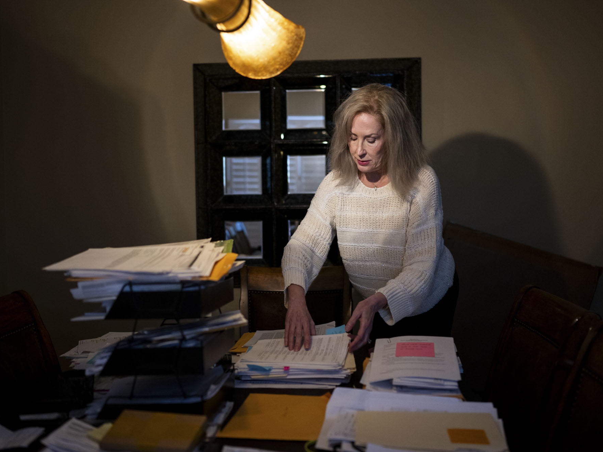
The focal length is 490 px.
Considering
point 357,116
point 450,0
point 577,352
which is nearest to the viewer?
point 577,352

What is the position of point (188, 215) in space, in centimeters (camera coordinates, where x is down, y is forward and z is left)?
(-6, 276, 65)

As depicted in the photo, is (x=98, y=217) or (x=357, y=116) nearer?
(x=357, y=116)

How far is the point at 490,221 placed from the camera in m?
2.68

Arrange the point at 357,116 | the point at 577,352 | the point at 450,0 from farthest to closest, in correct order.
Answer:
the point at 450,0
the point at 357,116
the point at 577,352

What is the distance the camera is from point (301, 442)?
0.85m

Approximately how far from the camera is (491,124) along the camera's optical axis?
2.64 meters

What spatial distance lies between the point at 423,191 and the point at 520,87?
138 centimetres

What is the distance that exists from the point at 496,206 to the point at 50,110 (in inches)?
101

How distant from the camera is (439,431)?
836mm

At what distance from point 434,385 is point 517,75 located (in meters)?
2.14

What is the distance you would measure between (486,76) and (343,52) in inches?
30.3

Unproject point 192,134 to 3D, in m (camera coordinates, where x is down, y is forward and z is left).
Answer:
(-0.52, 2.72, 0.61)

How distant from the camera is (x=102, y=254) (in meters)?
0.97

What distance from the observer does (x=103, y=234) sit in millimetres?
2771

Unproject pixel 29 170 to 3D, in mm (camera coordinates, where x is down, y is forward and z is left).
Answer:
(-319, 2763, 1567)

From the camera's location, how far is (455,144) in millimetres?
2658

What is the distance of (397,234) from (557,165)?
146 cm

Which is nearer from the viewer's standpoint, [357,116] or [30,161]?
[357,116]

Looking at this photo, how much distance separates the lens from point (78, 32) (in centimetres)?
270

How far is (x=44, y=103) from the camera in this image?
274 centimetres

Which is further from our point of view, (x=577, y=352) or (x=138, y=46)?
(x=138, y=46)

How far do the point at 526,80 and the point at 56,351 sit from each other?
308 centimetres
